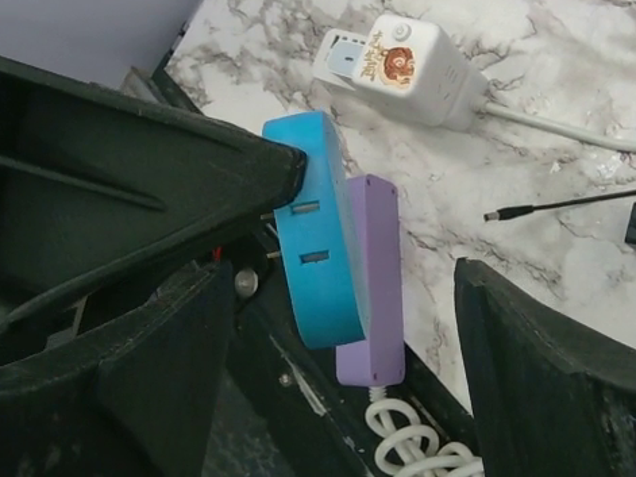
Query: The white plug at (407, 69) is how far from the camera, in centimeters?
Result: 35 cm.
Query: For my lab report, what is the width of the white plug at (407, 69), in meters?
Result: 0.08 m.
